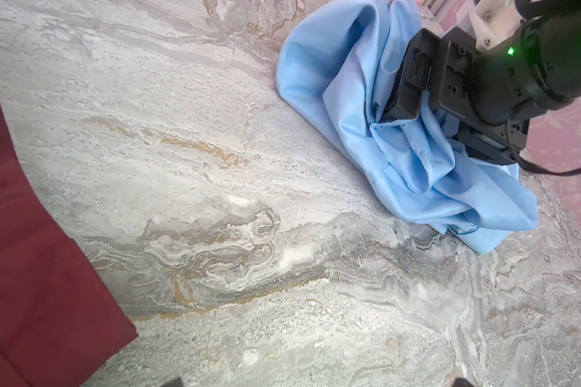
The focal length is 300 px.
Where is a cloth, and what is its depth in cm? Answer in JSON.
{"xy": [436, 187], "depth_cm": 31.0}
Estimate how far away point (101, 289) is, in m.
0.16
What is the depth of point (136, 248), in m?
0.20
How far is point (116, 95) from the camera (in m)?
0.24
